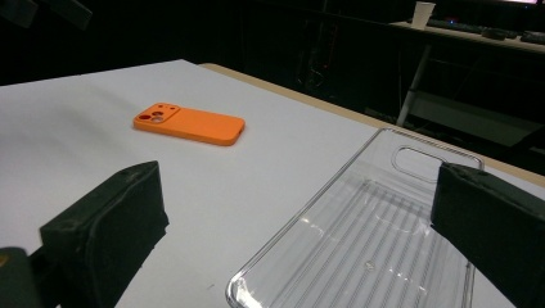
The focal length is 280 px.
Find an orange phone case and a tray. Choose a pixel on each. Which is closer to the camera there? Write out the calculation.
Orange phone case: pixel (199, 125), depth ≈ 40.0 cm
Tray: pixel (357, 254), depth ≈ 24.5 cm
Depths: 24.5 < 40.0
Closer to the camera: tray
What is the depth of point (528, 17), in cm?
146.8
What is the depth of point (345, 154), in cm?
39.2
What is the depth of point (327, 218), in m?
0.280
